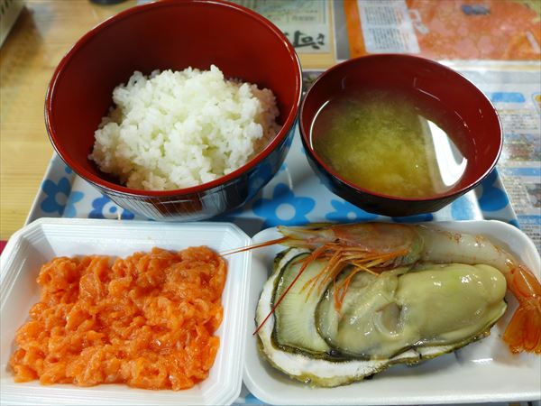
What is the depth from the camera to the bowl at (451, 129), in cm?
25.4
